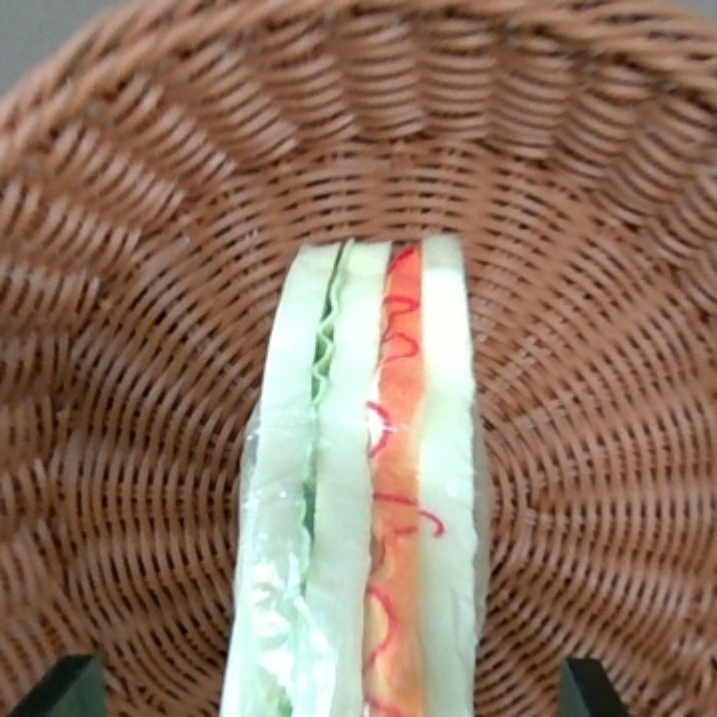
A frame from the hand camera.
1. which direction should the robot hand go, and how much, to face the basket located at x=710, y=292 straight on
Move 10.7 centimetres right and 7.9 centimetres up to align with the basket located at x=710, y=292.
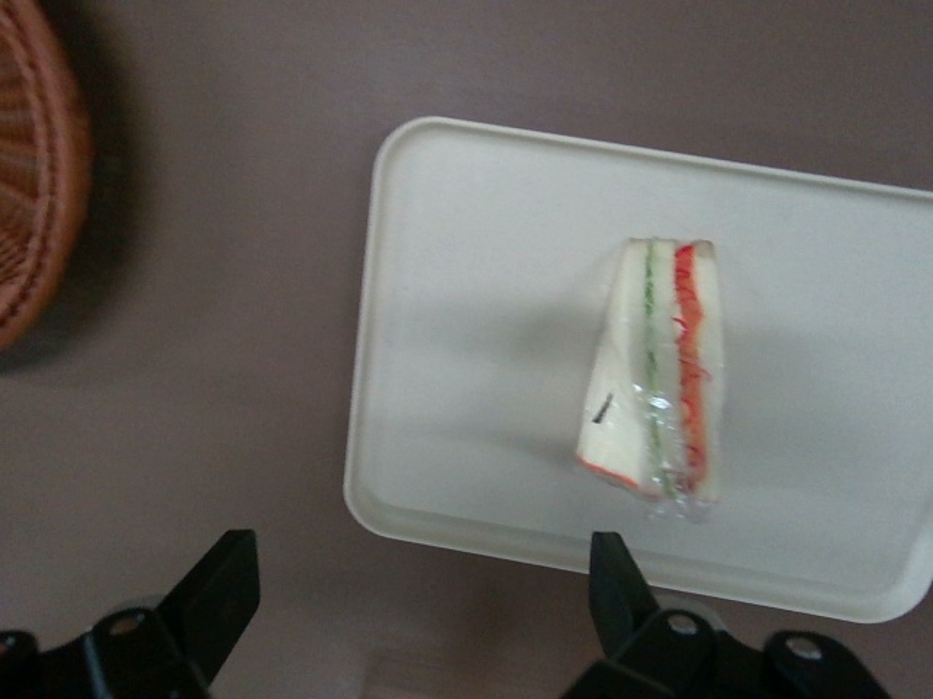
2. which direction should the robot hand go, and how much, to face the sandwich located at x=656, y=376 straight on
Move 10.8 centimetres right and 2.1 centimetres up to align with the sandwich located at x=656, y=376.
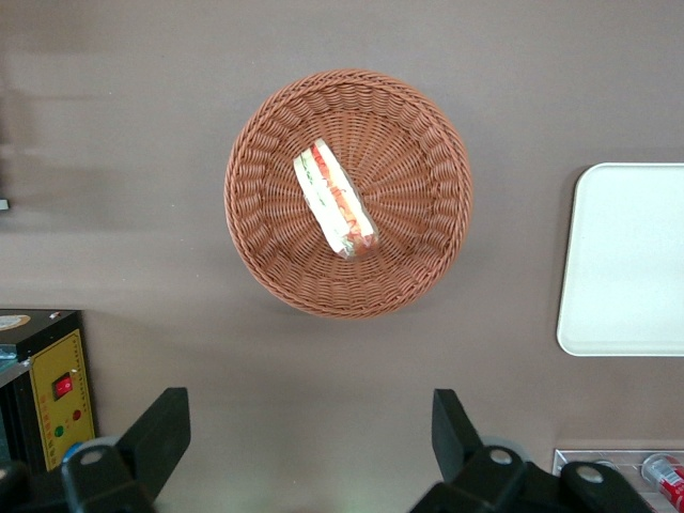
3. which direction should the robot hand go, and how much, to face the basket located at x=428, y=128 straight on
Move 11.1 centimetres right and 15.2 centimetres up to align with the basket located at x=428, y=128.
